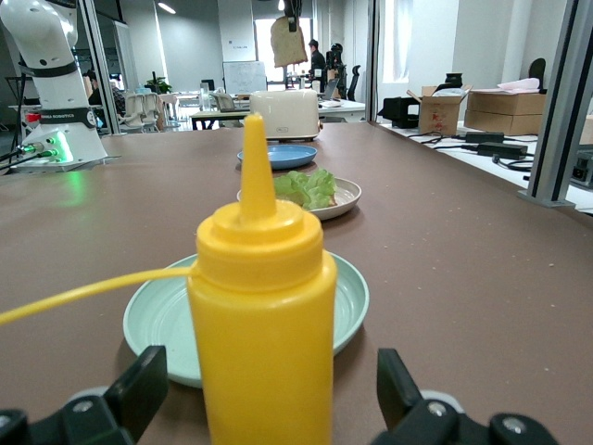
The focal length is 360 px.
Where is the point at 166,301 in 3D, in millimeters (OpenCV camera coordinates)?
(-118, 69, 319)

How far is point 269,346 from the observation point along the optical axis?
0.096 metres

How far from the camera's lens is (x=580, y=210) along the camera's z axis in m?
0.518

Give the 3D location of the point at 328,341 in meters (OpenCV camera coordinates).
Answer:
(0.009, 0.035, 0.107)

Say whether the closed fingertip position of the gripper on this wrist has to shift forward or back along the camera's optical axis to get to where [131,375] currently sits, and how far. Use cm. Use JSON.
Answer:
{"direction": "back", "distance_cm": 4.1}

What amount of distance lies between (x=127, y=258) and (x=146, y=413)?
341 millimetres

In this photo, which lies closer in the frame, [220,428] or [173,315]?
[220,428]

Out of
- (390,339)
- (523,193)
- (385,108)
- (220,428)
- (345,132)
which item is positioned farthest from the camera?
(385,108)

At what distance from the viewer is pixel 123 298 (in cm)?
35.0

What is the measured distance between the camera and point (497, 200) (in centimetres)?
57.6

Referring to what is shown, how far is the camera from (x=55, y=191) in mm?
733

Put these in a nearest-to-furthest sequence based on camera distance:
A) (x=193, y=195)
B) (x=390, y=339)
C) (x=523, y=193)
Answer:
(x=390, y=339) < (x=523, y=193) < (x=193, y=195)

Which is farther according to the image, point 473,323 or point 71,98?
point 71,98

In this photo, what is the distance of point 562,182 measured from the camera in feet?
1.769

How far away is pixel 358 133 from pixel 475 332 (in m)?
1.153

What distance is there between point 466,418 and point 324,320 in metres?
0.052

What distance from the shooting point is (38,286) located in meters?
0.375

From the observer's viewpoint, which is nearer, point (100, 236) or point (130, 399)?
point (130, 399)

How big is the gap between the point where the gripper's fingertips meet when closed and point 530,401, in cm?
17.3

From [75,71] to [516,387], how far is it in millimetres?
1114

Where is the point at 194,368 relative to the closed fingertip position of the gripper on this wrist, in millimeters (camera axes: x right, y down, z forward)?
(-60, 38, 77)

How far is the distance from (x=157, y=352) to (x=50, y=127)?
104.0 cm

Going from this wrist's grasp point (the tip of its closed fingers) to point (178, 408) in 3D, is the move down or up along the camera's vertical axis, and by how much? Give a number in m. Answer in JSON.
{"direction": "down", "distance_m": 0.057}

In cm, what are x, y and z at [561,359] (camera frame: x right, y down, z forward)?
(18.7, 9.6, 25.3)

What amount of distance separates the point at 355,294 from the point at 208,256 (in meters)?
0.233

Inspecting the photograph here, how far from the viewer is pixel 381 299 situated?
0.331 m

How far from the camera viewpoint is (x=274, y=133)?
1199 millimetres
